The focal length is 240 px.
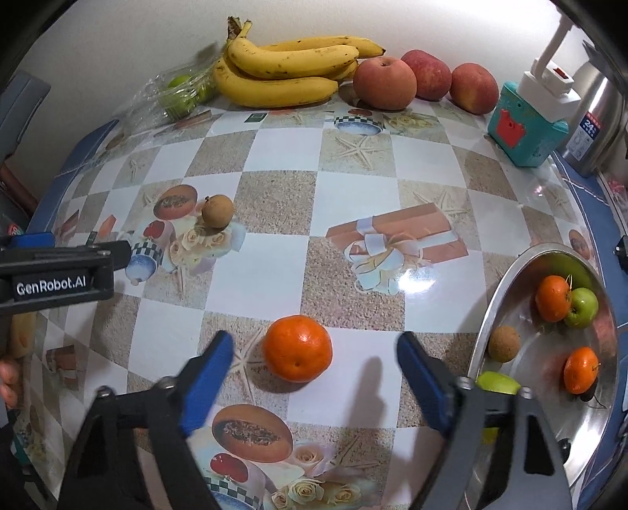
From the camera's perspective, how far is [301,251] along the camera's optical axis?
164mm

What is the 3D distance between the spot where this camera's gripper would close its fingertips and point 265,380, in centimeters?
4.3

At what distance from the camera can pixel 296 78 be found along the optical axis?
0.692 ft

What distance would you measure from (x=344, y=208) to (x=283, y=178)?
5.8 cm

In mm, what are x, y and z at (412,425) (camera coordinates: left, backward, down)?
(-61, -116, 96)

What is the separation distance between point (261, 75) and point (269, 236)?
0.208 metres

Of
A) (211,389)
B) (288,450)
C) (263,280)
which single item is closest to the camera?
(211,389)

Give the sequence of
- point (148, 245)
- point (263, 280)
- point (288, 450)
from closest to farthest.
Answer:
point (288, 450) → point (263, 280) → point (148, 245)

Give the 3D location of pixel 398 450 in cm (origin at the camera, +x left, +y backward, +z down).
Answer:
(-5.3, -11.0, 11.1)

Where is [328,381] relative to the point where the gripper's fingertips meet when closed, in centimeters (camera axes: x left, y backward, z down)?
(-0.8, -0.3, 3.0)

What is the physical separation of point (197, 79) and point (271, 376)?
34.4 cm

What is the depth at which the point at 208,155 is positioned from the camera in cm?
21.1

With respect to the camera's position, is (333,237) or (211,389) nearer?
(211,389)

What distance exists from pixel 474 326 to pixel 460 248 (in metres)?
0.058

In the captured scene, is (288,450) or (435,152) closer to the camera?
(288,450)

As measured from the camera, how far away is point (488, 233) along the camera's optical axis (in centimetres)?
15.7

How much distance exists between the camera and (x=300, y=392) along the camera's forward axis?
0.130m

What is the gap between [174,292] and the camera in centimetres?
16.1

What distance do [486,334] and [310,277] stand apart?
0.114 meters

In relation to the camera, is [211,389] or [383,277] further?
[383,277]

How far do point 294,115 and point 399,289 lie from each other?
8.34 inches

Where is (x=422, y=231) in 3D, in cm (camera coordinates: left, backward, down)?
(-8.1, -16.2, -2.8)

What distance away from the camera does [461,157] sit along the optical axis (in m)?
0.189

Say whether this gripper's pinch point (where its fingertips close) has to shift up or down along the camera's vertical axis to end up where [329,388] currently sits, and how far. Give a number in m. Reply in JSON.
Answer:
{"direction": "down", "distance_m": 0.034}

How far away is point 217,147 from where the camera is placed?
0.703ft

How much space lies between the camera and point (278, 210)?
0.179 m

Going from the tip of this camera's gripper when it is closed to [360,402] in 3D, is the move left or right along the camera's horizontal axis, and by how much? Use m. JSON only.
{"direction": "right", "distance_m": 0.027}
